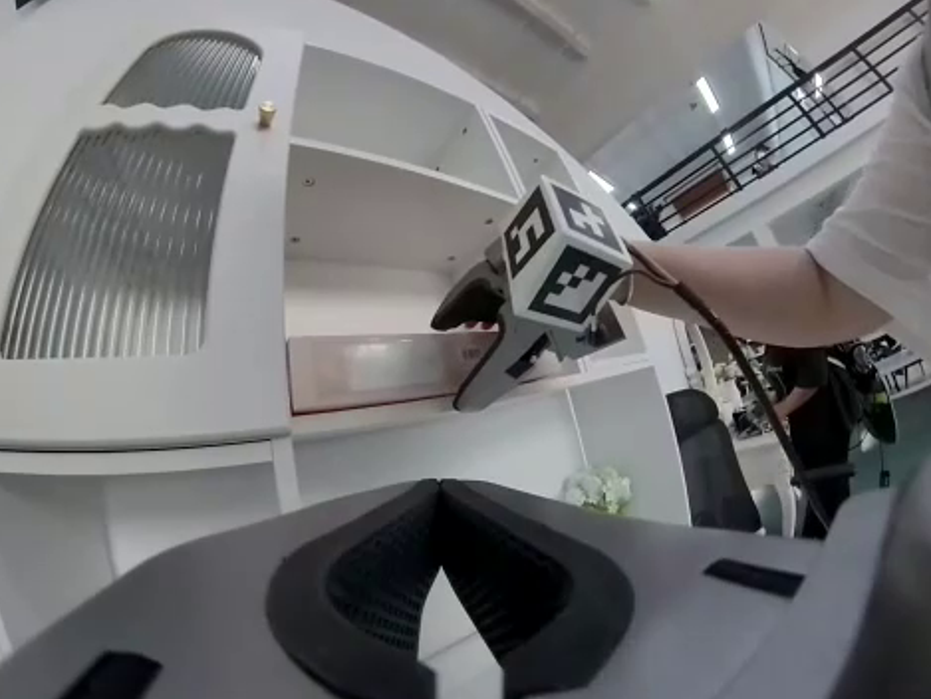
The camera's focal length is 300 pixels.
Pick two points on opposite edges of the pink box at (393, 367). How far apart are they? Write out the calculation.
Physical size: about 5.4 cm
Endpoints: (391, 336), (396, 402)
Size in pixels = sqrt((396 - 391)^2 + (402 - 336)^2) = 66 px
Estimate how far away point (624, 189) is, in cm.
462.8
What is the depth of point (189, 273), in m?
0.183
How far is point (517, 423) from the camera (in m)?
0.610
